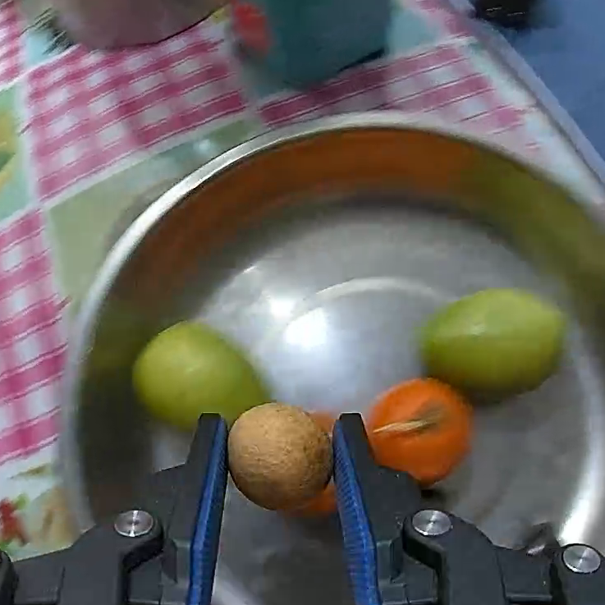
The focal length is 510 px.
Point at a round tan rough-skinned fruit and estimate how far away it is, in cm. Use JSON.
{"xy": [278, 452], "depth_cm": 11.4}
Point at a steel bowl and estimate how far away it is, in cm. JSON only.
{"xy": [315, 245], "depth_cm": 21.2}
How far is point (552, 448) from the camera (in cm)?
17.0
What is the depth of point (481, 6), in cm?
24.1
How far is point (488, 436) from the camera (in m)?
0.177
